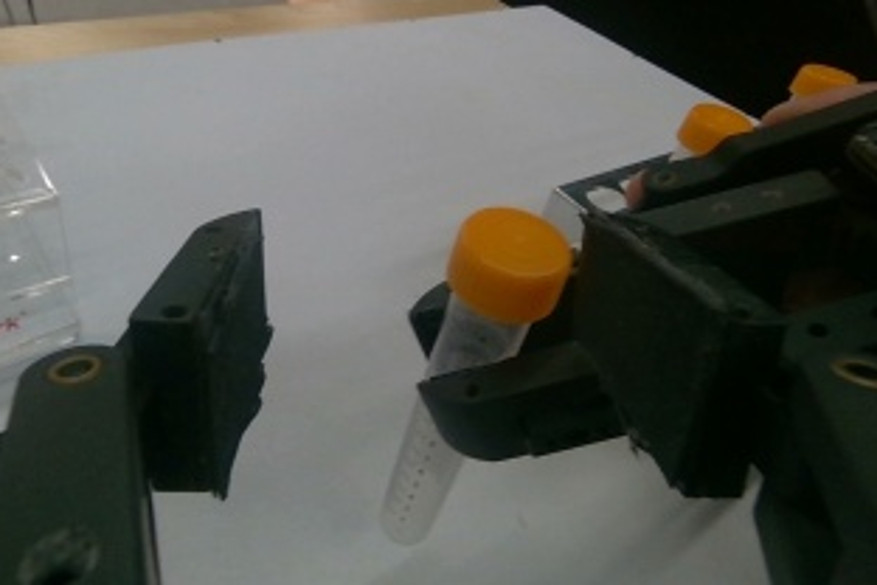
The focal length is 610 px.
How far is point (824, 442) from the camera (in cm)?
5.7
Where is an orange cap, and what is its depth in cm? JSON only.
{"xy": [510, 254], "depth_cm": 10.9}
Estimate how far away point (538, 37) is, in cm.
59.8
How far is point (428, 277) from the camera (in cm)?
31.0
